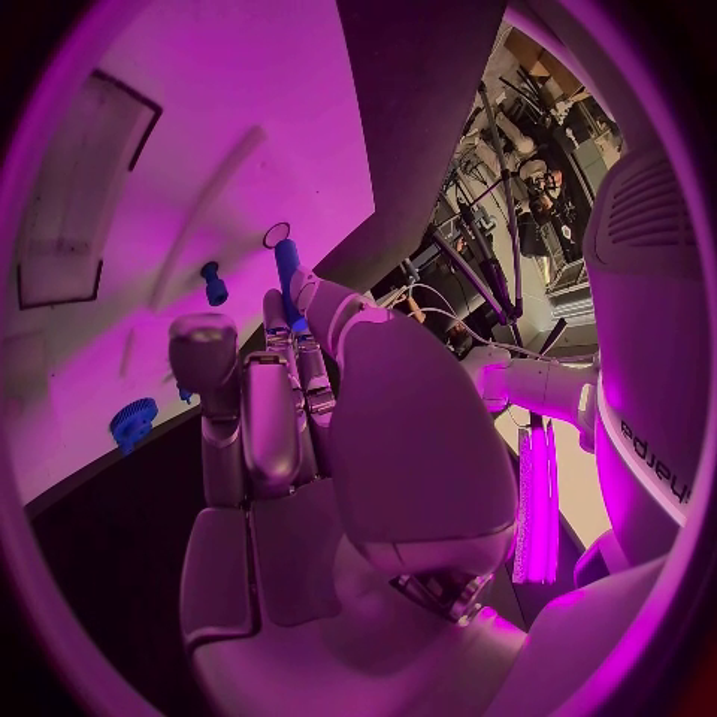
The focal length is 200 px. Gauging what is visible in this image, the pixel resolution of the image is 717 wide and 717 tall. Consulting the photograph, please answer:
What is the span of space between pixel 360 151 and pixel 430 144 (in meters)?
0.10

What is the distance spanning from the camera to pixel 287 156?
0.284ft

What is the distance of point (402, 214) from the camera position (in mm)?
278

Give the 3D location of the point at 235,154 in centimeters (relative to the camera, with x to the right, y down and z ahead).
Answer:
(-5.4, -7.5, 6.5)

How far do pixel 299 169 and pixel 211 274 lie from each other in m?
0.07

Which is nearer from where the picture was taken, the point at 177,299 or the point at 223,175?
the point at 223,175

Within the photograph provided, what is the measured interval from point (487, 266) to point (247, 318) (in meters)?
0.69

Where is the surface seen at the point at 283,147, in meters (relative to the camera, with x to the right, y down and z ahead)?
(-0.037, -0.089, 0.080)

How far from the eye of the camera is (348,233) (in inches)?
8.65

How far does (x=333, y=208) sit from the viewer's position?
6.29 inches

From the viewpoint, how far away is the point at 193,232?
0.254ft

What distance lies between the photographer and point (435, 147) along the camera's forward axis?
0.16m

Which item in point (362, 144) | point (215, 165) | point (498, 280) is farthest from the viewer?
point (498, 280)

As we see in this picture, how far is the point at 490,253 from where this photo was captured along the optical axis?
529 millimetres

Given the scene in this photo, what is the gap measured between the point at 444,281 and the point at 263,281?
1.47m

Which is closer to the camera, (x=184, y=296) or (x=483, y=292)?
(x=184, y=296)

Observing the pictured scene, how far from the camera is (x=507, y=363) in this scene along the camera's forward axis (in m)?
0.36

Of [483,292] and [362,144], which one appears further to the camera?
[483,292]

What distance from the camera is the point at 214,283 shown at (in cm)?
10.3

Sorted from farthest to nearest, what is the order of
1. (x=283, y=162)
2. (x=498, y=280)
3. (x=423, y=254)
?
1. (x=423, y=254)
2. (x=498, y=280)
3. (x=283, y=162)

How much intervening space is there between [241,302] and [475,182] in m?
2.98

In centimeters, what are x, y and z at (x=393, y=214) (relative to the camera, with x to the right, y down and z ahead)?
(5.8, -16.4, 25.6)

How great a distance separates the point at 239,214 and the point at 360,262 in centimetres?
26.7
